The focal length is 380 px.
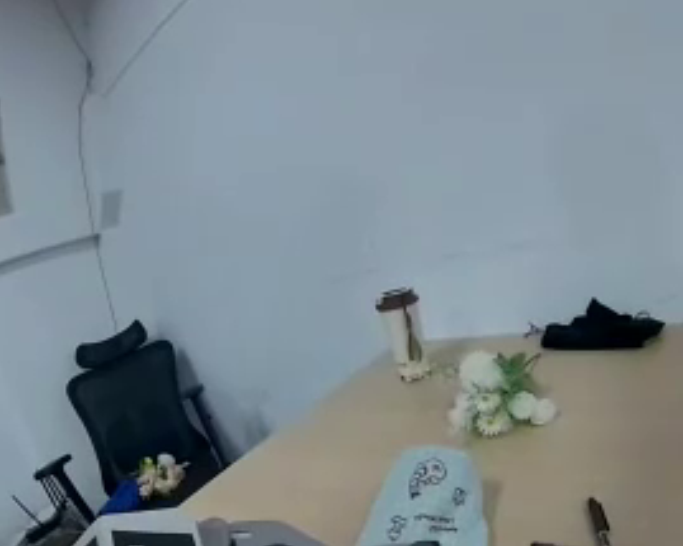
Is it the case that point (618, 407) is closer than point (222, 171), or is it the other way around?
point (618, 407)

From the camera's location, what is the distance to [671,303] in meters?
0.628

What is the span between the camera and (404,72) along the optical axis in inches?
37.76

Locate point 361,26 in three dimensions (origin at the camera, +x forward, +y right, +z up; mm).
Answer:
(1014, 17, 661)

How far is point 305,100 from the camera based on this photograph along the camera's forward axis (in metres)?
1.172

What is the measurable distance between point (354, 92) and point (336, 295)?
586 mm

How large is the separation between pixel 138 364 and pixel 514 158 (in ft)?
5.958

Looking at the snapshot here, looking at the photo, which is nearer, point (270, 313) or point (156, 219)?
point (270, 313)

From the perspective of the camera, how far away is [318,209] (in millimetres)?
1214

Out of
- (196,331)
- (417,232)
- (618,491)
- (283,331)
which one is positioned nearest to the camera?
(618,491)

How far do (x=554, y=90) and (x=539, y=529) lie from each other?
846 millimetres

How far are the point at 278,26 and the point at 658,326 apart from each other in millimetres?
1349

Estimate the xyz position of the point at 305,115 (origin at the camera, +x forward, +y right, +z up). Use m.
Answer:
(1.182, -0.117, 0.461)

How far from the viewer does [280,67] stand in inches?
47.86

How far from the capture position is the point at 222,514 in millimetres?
521

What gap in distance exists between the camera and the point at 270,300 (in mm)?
1440

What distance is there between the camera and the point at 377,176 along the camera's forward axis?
106.2 cm

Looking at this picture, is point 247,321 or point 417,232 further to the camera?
point 247,321

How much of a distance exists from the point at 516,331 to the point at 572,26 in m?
0.723

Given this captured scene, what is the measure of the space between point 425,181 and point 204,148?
932 mm

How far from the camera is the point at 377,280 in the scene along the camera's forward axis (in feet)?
3.701

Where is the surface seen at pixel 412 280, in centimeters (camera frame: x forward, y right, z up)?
(105.2, 19.0, -1.8)

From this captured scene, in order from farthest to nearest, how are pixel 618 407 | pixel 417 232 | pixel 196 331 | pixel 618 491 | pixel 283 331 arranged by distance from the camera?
pixel 196 331, pixel 283 331, pixel 417 232, pixel 618 407, pixel 618 491
